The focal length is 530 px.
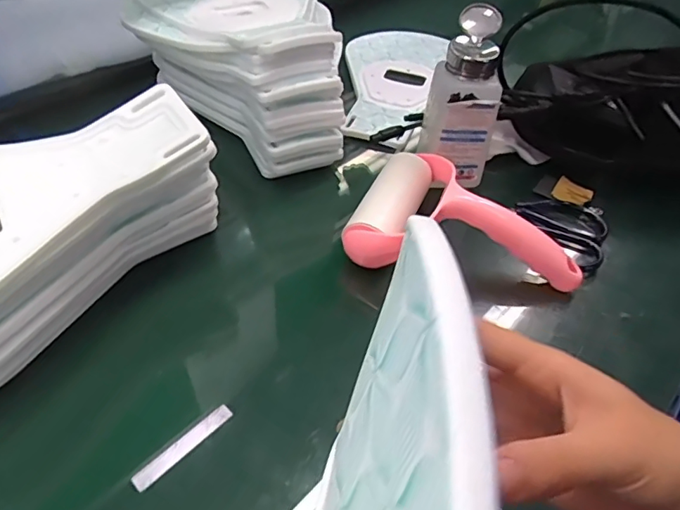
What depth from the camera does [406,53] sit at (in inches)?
25.54

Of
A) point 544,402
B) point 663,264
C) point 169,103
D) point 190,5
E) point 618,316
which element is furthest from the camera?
point 190,5

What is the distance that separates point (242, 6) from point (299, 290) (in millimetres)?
646

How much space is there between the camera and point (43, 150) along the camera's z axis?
348 mm

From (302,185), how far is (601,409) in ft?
1.216

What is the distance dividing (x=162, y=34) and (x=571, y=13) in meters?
1.145

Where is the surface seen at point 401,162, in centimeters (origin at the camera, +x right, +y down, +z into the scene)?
(5.4, -8.1, 45.0)

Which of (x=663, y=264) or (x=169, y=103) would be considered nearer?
(x=169, y=103)

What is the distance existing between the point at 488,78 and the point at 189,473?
106.2 centimetres

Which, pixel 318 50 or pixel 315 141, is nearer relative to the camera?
pixel 318 50

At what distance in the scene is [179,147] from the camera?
0.333 metres

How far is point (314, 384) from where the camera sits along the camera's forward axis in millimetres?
1174

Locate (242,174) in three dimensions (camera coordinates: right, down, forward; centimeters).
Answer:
(-10.1, -8.5, 54.7)

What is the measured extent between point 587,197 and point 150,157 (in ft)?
1.235

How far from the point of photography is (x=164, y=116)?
0.350m

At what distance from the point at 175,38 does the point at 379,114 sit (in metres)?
0.212

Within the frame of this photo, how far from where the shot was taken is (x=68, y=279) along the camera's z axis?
342mm

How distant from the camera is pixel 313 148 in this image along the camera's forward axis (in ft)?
1.515

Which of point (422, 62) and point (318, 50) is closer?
point (318, 50)

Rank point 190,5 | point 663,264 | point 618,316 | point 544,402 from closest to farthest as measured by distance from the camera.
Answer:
point 544,402 < point 618,316 < point 663,264 < point 190,5

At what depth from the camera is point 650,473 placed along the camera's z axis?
19.0cm

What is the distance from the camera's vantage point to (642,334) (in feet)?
1.268

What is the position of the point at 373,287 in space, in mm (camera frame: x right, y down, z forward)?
(27, 25, 417)
